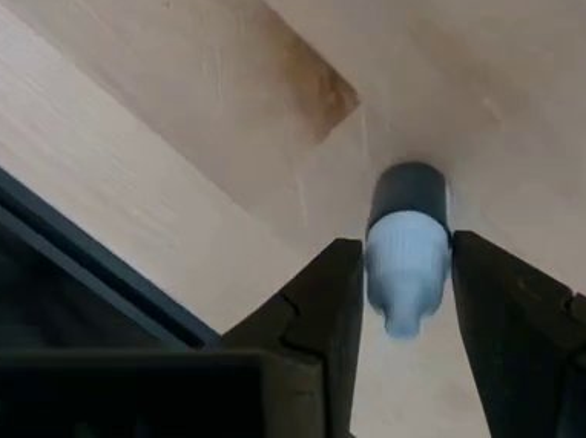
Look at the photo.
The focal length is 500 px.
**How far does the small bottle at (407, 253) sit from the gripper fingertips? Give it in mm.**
16 mm

